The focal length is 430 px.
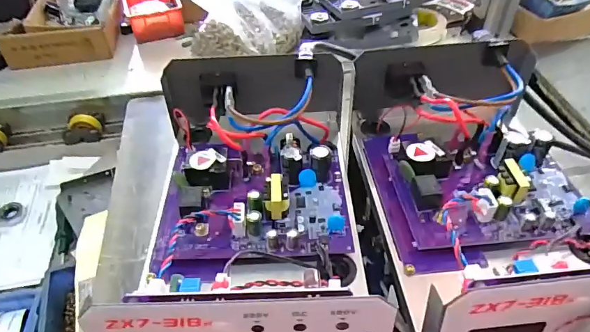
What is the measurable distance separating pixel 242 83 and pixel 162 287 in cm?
20.4

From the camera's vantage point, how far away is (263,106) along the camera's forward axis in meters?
0.393

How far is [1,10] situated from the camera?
39.95 inches

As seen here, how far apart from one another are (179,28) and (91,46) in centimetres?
15.6

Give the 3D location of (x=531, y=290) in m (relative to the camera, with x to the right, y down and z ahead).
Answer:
(0.111, 0.059, 0.202)

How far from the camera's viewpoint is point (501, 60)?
0.354 metres

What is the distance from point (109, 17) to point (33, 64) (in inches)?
6.07

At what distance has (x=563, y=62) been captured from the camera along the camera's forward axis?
68.6 cm

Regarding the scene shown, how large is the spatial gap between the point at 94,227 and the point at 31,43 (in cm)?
37.9

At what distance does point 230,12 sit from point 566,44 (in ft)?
1.826

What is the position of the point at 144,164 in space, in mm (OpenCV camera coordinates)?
(-198, -1, 555)

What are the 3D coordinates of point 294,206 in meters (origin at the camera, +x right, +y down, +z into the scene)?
(-0.001, 0.029, 0.307)

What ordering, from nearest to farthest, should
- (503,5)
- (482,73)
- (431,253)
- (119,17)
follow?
(431,253) < (482,73) < (503,5) < (119,17)

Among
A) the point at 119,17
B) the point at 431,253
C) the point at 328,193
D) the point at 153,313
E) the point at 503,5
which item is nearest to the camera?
the point at 153,313

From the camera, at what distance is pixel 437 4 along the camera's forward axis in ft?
2.576

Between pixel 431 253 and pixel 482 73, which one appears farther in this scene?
pixel 482 73

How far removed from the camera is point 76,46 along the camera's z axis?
72.1cm

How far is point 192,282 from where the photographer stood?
216 millimetres

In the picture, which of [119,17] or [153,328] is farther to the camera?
[119,17]

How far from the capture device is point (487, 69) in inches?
14.37

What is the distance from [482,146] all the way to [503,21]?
18.00 inches

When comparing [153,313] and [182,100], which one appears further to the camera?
[182,100]

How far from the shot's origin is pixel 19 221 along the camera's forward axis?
583 millimetres
